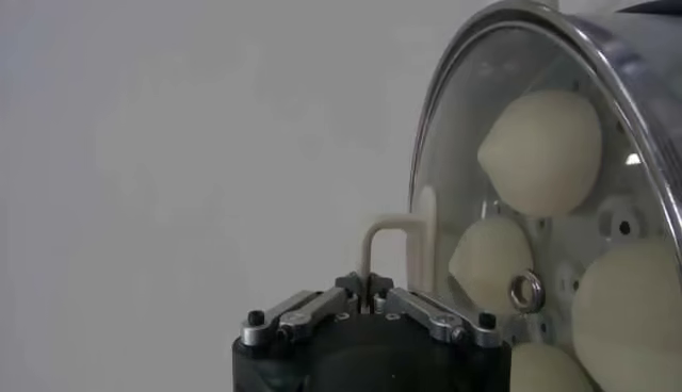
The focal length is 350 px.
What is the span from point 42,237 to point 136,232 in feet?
0.47

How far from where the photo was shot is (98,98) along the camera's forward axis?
51.7cm

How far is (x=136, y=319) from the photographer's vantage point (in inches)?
21.01

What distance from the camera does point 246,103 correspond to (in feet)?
1.68

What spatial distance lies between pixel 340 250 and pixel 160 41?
40.6cm

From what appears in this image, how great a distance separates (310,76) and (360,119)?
0.10 meters

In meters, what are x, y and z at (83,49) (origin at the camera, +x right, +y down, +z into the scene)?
(-0.382, -0.218, 0.512)

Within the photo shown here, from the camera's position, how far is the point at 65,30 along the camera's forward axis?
0.51 metres

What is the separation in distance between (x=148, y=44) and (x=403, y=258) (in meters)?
0.49

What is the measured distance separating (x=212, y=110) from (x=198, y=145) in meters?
0.06

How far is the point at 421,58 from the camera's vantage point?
524mm

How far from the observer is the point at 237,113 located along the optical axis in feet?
1.69

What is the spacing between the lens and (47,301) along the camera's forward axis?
53.1 centimetres

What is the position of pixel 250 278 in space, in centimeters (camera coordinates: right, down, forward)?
(-13.9, 12.2, 53.0)

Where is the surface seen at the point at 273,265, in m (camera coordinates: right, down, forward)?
(-0.104, 0.102, 0.525)

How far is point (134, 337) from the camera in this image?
0.53m

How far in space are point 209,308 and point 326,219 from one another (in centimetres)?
22.6

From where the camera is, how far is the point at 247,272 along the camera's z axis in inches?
20.85
